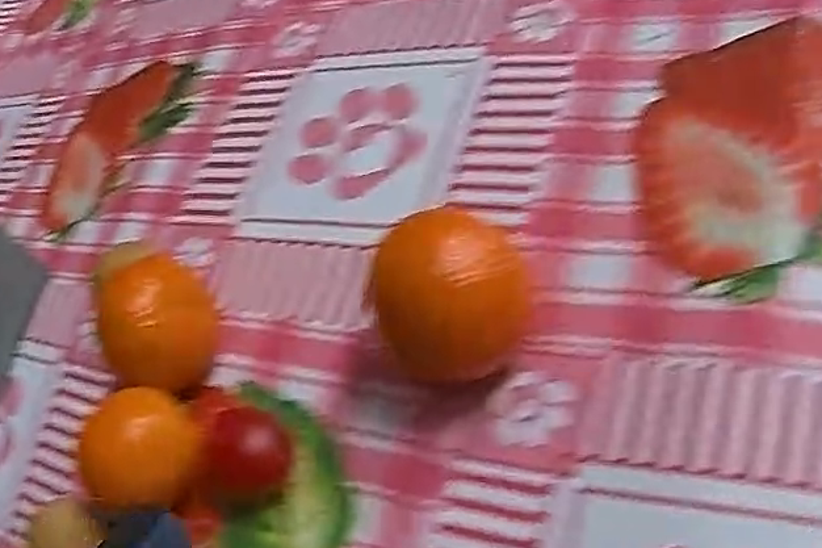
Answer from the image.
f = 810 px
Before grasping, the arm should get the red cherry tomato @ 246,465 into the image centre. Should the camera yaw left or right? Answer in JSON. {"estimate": "left"}
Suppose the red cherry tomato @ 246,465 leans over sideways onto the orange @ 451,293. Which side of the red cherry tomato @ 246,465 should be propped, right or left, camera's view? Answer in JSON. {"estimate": "right"}
